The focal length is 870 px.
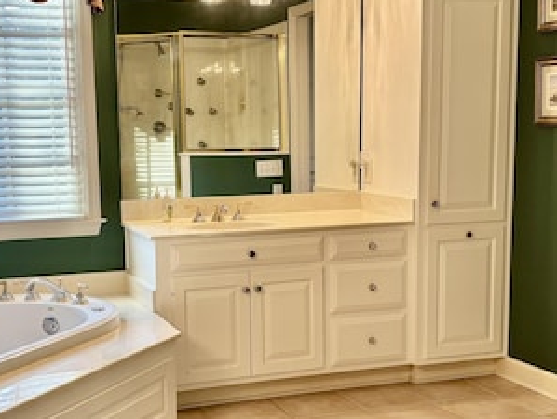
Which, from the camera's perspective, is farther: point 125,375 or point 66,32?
point 66,32

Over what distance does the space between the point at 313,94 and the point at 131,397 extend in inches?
83.2

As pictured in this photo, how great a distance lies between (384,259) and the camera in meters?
4.24

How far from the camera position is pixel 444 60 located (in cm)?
419

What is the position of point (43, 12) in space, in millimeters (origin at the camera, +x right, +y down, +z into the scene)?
(-1087, -911, 4029)

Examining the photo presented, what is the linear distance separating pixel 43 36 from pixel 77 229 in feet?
3.00

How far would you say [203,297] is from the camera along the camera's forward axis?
3.92m

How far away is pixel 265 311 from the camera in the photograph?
404cm

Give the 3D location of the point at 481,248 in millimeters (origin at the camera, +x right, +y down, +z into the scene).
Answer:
(1004, 197, 4346)

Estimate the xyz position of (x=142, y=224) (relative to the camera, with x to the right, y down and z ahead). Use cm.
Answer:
(-67, 7, 422)

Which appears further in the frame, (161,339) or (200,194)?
(200,194)

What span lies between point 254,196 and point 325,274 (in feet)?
2.11

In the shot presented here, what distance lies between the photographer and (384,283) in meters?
4.26

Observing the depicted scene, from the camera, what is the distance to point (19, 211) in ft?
13.3

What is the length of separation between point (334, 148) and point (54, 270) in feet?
5.28

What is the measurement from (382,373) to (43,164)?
6.45 ft

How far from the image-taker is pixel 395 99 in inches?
171

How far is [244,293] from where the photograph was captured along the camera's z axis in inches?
157

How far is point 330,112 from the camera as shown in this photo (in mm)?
4681

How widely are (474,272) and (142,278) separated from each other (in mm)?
1637

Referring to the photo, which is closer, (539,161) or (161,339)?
(161,339)
